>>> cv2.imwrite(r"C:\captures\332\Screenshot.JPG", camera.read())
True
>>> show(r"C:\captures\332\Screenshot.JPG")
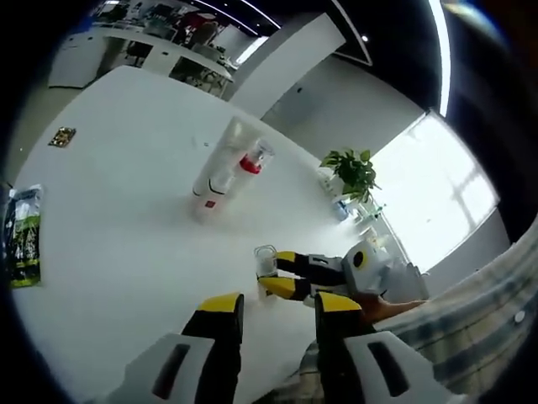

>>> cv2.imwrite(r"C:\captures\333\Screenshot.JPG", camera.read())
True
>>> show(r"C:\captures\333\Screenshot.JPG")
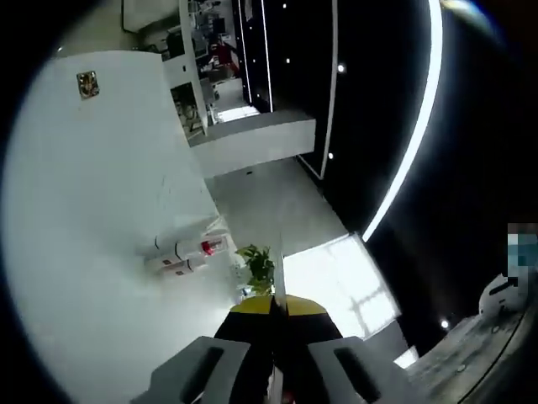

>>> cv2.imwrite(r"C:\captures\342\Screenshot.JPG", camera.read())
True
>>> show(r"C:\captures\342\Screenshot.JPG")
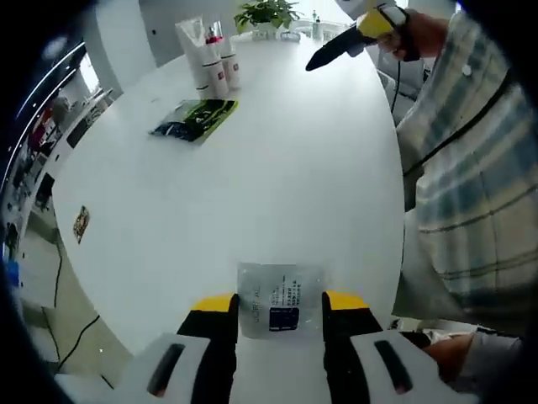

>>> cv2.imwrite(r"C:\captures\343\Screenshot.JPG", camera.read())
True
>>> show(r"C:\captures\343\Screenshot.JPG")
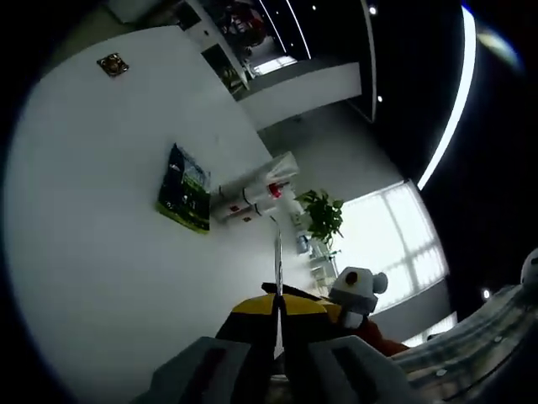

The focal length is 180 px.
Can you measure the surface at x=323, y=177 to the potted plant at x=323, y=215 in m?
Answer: about 1.768 m
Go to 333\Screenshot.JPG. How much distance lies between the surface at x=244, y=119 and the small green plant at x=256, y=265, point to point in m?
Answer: about 2.522 m
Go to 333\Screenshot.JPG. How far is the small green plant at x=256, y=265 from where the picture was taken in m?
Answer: about 1.130 m
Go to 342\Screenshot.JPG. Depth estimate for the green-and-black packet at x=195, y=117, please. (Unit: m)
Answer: about 0.250 m
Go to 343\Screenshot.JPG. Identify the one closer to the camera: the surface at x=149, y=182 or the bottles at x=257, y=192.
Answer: the surface at x=149, y=182
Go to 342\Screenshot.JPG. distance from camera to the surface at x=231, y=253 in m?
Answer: about 0.158 m
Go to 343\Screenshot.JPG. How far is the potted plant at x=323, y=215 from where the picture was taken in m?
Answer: about 1.139 m
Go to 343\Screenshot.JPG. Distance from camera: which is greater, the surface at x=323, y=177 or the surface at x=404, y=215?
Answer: the surface at x=323, y=177
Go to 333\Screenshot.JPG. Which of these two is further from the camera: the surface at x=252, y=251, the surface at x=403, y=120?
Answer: the surface at x=403, y=120
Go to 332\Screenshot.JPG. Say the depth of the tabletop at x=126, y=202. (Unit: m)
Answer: about 0.206 m
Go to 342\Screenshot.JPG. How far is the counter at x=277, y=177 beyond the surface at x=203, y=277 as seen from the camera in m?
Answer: about 0.045 m
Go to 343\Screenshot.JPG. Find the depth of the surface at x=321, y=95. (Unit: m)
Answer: about 2.312 m
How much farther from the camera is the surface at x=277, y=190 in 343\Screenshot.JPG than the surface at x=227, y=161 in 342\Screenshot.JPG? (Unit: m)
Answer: 0.155 m
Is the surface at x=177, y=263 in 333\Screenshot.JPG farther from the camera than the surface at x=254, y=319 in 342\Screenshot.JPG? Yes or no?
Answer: yes
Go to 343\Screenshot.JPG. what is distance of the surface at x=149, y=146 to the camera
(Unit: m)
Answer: about 0.211 m
